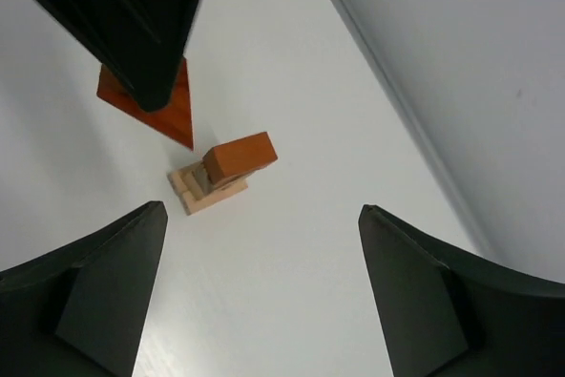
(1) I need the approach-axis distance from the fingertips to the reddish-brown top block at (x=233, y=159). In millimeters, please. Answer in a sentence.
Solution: Measured along the approach axis, the fingertips are short of the reddish-brown top block at (x=233, y=159) by 135 mm.
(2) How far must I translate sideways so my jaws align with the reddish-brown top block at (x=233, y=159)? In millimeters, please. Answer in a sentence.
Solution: The horizontal offset in the image from the tool tip to the reddish-brown top block at (x=233, y=159) is 25 mm to the left.
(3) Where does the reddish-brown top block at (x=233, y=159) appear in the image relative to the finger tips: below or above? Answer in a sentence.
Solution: In the image, the reddish-brown top block at (x=233, y=159) is above the finger tips.
